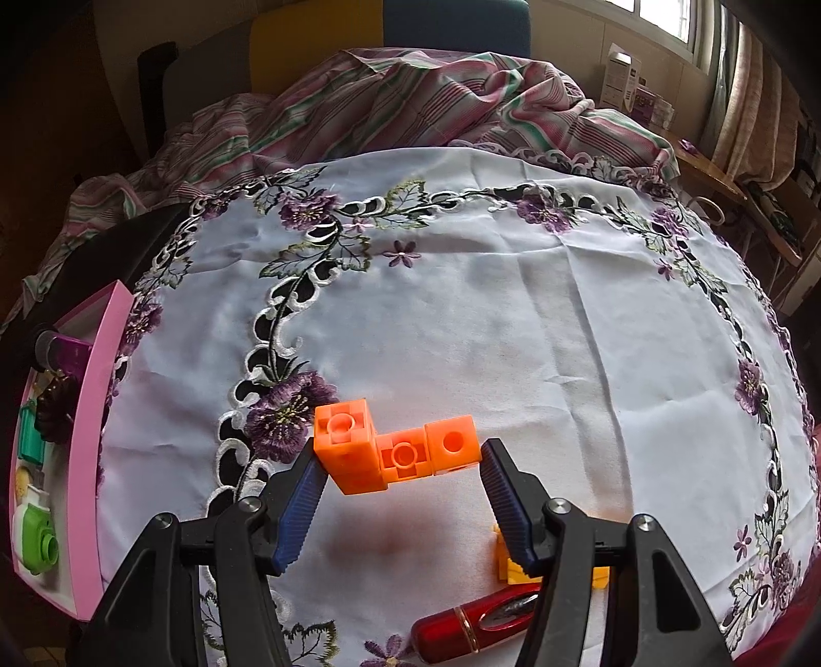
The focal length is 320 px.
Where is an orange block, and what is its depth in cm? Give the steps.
Pixel: (454, 448)
Endpoints: (428, 450), (477, 438)
Apparent size = √((477 - 428)² + (450 - 438)²) = 50 px
Physical size ≈ 1.9 cm
Depth = focal length × physical size / apparent size = 320 × 1.9 / 50 = 12.2 cm
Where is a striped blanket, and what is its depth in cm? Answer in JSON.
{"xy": [363, 100], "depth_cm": 38.8}
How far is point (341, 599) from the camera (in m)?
0.118
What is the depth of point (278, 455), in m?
0.158
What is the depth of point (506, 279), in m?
0.216
